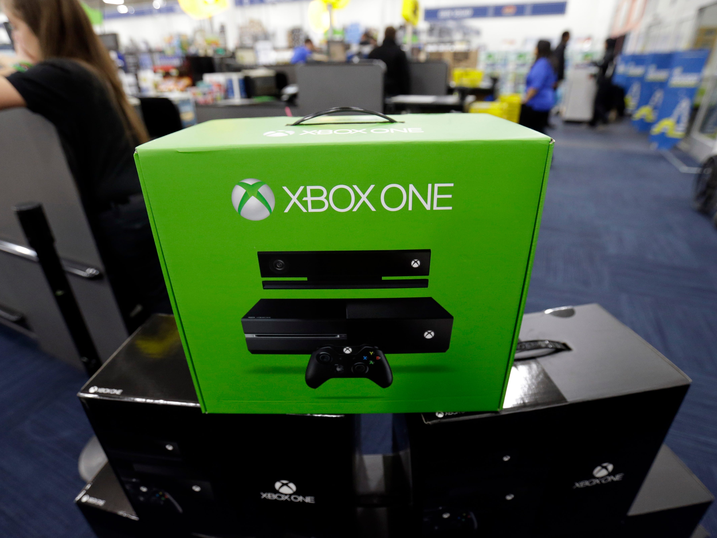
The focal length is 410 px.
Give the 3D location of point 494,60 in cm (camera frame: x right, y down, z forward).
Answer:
(305, -468, 921)

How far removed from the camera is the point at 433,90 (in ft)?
10.5

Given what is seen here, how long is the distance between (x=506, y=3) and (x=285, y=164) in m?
11.4

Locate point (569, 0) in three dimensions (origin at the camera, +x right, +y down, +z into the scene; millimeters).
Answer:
(4713, -5999, 9184)

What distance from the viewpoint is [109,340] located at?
138 centimetres

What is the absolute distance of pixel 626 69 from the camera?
8.15 meters

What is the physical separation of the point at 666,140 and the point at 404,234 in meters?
6.30

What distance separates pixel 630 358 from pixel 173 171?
799mm

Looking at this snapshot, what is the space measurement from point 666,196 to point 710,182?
545 mm

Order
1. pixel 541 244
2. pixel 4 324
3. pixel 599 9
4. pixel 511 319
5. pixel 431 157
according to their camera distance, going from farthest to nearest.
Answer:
1. pixel 599 9
2. pixel 541 244
3. pixel 4 324
4. pixel 511 319
5. pixel 431 157

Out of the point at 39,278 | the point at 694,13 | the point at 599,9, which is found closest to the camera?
the point at 39,278

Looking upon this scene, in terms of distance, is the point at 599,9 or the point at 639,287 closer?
the point at 639,287

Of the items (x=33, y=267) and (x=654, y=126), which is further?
(x=654, y=126)

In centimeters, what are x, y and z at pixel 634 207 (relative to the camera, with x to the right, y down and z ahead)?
(221, -49, 328)

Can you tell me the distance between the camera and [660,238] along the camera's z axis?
2714mm

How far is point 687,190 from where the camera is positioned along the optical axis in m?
3.70

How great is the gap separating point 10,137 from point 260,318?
1.12 metres

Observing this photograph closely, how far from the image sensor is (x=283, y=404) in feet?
1.84

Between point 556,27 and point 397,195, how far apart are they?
11.4m

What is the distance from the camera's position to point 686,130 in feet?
17.3

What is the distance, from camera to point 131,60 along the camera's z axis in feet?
16.7

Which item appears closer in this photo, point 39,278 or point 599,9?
point 39,278

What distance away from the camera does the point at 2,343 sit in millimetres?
1758
